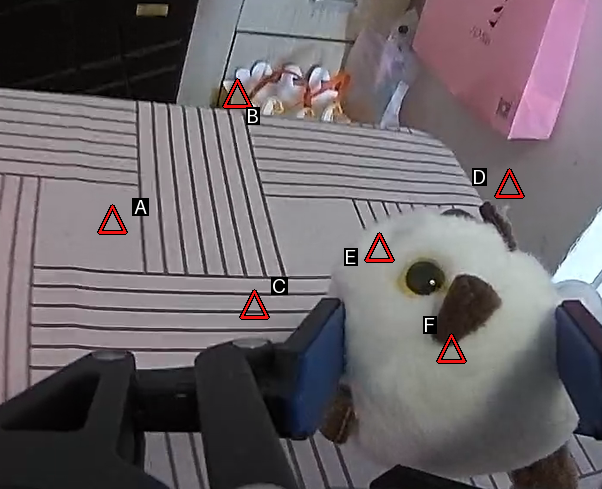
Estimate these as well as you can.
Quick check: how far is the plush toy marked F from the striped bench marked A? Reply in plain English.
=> Roughly 22.5 cm.
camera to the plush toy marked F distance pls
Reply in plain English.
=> It's roughly 14.5 cm from the lens.
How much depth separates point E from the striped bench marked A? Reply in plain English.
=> by 16.1 cm
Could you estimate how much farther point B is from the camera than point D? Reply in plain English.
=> Something like 25.9 cm.
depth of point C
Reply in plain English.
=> It's about 31.3 cm away.
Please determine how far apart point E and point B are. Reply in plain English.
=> Around 110.3 cm.
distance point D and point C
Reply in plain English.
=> Looks like 74.2 cm.
